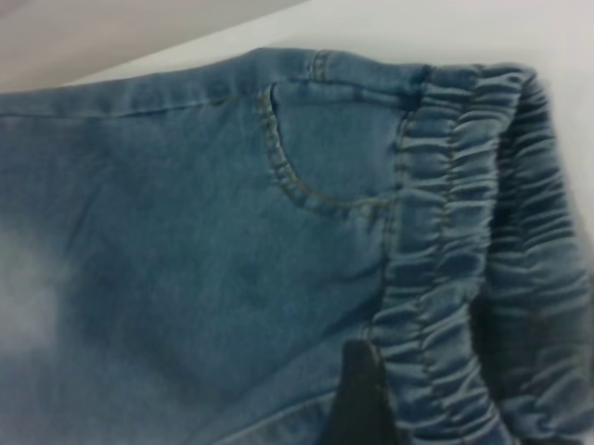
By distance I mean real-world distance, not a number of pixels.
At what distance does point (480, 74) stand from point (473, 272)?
9.0 centimetres

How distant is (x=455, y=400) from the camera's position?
0.645 feet

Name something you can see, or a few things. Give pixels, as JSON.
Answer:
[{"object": "waistband", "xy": [453, 276]}]

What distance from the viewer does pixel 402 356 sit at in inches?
8.22

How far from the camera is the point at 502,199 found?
0.232m

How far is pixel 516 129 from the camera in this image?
0.785 ft

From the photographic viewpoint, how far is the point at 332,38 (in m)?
0.307

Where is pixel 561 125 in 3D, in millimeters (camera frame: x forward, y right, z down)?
(233, 110, -42)

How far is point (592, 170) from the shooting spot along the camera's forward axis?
0.732 feet

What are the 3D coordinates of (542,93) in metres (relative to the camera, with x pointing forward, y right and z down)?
(0.235, 0.103, -0.056)

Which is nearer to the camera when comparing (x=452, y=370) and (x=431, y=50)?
(x=452, y=370)

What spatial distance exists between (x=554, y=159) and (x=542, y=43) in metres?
0.055

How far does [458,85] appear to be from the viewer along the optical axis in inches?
9.81

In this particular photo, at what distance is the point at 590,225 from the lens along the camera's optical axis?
220 mm

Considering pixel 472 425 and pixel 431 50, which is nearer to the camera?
pixel 472 425

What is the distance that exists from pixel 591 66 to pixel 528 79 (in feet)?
0.081
